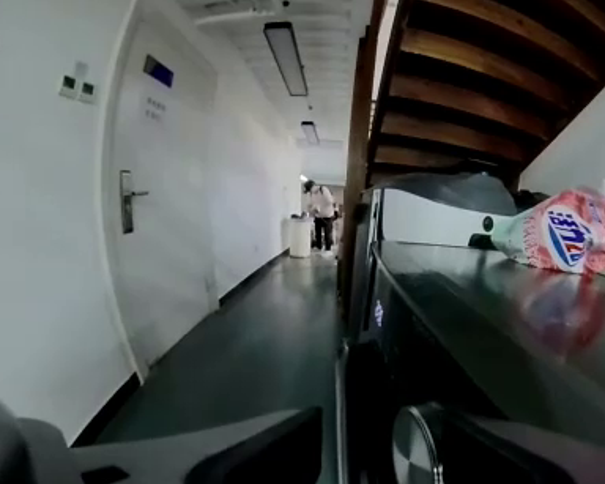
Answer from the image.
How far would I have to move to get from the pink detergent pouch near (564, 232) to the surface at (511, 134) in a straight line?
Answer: 62.1 in
